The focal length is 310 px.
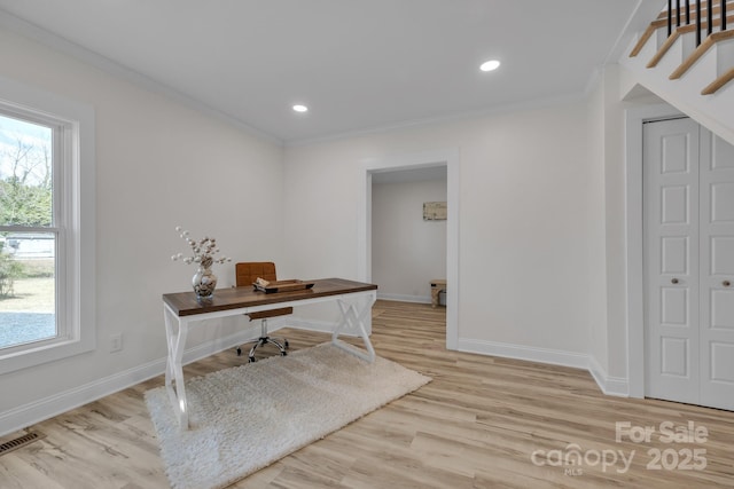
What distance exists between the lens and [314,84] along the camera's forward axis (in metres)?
2.71

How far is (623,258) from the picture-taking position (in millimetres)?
2332

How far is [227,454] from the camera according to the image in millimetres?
1652

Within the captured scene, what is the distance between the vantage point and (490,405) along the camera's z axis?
2.18 meters

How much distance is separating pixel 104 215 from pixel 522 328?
377 cm

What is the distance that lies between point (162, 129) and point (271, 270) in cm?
174

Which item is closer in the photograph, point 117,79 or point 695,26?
point 695,26

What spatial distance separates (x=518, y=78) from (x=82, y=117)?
339cm

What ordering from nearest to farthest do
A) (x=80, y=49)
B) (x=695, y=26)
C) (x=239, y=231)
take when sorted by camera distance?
(x=695, y=26) → (x=80, y=49) → (x=239, y=231)

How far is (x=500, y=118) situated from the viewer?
315cm

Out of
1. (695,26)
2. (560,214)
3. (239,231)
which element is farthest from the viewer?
(239,231)

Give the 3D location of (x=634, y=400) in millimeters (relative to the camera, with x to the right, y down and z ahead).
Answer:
(1964, 1144, 2260)

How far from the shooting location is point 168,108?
2807 millimetres

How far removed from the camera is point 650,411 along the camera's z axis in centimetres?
210

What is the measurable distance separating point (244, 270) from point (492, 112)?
10.2ft

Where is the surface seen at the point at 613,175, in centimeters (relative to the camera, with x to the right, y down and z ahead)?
(189, -53, 236)

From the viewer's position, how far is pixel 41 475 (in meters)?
1.52

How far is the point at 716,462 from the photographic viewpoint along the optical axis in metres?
1.62

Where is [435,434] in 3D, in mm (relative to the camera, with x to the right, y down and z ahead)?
(410, 1145, 1853)

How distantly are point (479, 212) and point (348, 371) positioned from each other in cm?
206

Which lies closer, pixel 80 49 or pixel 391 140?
pixel 80 49

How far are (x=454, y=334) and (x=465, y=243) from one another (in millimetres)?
996
